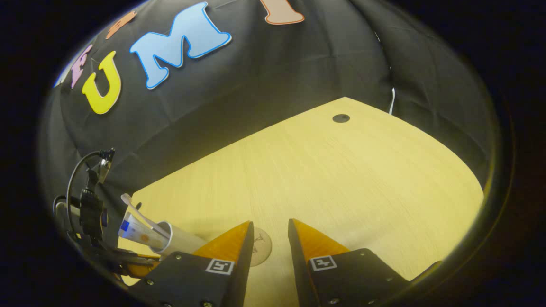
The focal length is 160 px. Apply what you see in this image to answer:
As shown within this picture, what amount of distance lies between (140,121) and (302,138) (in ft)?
2.00

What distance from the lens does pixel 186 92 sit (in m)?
0.42

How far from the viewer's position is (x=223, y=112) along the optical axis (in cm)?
49.2

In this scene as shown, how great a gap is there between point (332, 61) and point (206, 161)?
2.024ft

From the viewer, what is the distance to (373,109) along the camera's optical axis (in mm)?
404

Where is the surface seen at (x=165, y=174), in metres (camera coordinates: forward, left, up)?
(0.607, 0.506, -0.102)

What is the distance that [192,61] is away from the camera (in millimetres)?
363

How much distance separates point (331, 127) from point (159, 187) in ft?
2.36

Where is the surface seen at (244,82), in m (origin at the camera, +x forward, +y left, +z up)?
(0.444, 0.085, 0.259)

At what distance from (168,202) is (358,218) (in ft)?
1.76

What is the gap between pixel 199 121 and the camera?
0.49 metres

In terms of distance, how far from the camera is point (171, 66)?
0.35 metres

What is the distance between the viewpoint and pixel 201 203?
346 millimetres

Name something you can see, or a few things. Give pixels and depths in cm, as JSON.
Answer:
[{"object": "desk", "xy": [342, 181], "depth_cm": 25.4}, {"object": "coaster", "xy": [261, 247], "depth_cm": 19.0}]

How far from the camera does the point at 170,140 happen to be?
0.51 metres

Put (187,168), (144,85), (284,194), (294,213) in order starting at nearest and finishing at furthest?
(294,213) < (284,194) < (144,85) < (187,168)

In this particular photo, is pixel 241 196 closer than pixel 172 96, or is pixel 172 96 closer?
pixel 241 196

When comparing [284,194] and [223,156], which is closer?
[284,194]
